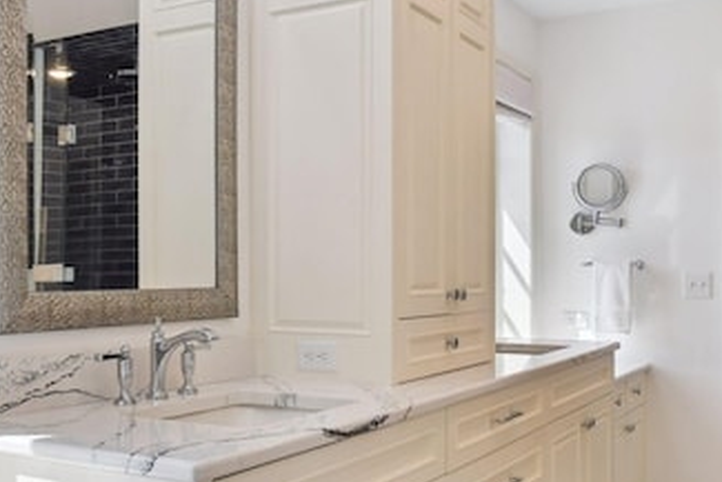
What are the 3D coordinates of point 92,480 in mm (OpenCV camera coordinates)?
(-433, 386, 1367)

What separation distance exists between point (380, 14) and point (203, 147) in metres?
0.58

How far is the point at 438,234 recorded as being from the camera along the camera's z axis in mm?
2521

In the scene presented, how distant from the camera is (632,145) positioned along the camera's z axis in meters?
4.44

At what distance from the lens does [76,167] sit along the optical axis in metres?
1.90

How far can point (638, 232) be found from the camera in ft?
14.5

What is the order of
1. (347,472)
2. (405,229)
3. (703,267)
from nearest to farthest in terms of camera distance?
(347,472), (405,229), (703,267)

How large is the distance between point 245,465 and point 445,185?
1377mm

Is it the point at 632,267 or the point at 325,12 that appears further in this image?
the point at 632,267

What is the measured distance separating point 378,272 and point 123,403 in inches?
29.4

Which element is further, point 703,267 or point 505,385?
point 703,267

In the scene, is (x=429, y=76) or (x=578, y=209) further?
(x=578, y=209)

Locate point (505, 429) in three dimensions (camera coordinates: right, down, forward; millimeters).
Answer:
(402, 530, 2466)

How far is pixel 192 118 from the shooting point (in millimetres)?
2275

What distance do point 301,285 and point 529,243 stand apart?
2417 mm

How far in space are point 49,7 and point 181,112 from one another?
468 millimetres

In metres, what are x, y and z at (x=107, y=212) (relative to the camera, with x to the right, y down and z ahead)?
(-0.59, -0.07, 1.99)

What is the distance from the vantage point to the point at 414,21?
2.41 metres

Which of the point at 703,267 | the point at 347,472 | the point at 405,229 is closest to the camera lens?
the point at 347,472

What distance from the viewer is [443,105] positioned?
2.58 m

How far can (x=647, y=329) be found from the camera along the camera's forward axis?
14.3 feet

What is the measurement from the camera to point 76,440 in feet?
4.69

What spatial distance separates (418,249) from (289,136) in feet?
1.55
